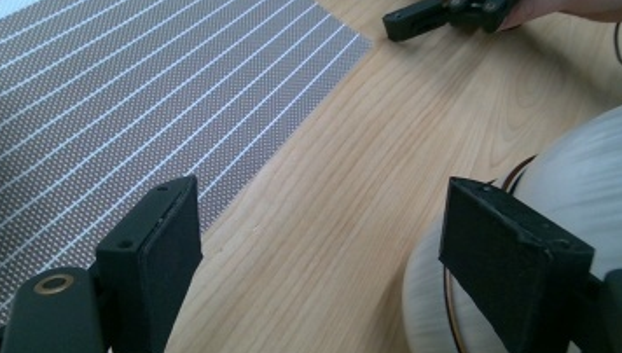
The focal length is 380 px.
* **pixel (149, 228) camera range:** 7 centimeters
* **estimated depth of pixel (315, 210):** 20 centimeters
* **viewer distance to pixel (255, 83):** 23 centimeters
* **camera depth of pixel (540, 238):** 7 centimeters
